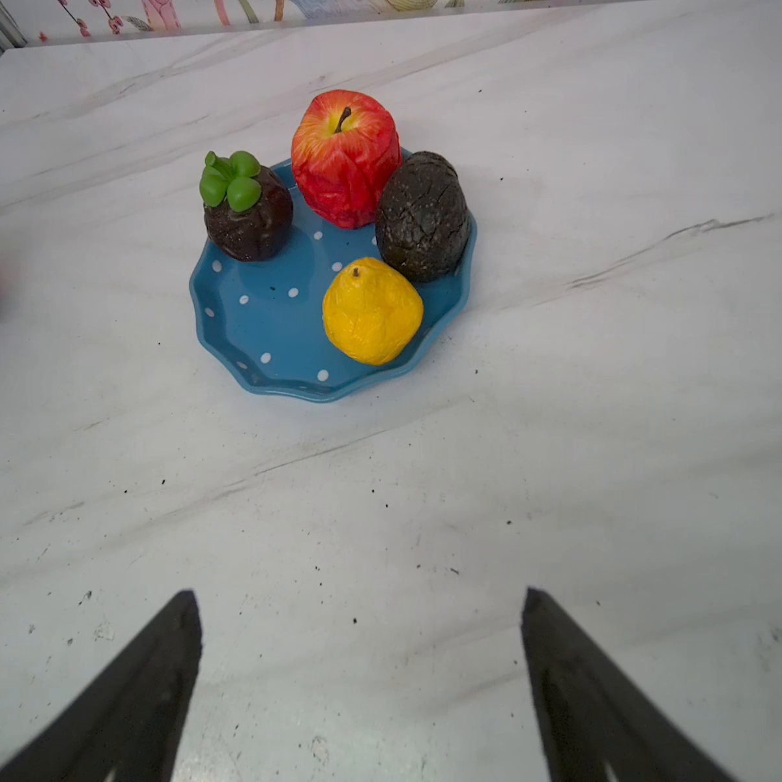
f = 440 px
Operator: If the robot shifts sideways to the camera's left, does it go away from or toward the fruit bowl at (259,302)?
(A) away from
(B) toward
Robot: B
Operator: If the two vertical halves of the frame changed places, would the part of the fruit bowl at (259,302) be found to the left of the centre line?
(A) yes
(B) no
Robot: B
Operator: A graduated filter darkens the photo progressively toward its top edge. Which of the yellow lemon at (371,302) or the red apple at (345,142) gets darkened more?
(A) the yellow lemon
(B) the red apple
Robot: B
